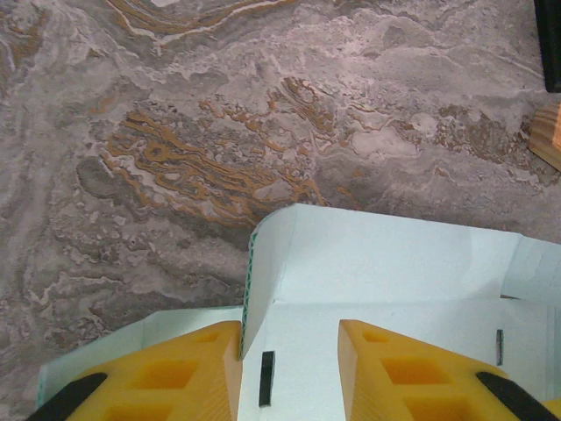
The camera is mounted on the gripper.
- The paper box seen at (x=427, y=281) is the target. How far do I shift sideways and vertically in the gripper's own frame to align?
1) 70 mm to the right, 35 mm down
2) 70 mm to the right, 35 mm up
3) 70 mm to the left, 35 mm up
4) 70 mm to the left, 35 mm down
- 1)
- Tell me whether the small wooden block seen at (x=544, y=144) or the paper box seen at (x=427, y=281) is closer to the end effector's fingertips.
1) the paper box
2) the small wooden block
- 1)
